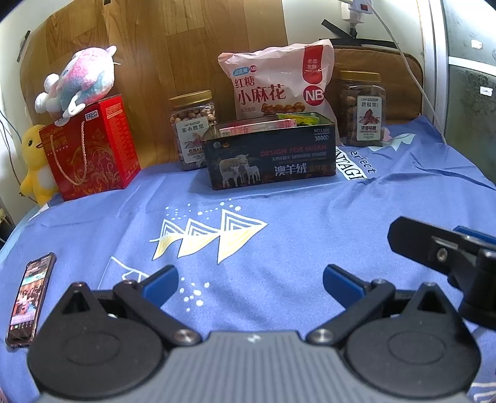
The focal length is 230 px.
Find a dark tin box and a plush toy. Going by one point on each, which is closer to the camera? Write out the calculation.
Dark tin box: pixel (270, 155), depth: about 33.3 cm
Plush toy: pixel (79, 81), depth: about 28.5 cm
Comparison: 28.5 < 33.3
Closer: plush toy
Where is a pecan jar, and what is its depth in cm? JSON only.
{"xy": [362, 108], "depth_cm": 39.6}
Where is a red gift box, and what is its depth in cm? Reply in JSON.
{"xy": [90, 149], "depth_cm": 37.7}
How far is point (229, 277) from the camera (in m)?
0.212
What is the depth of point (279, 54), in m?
0.374
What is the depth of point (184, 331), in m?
0.060
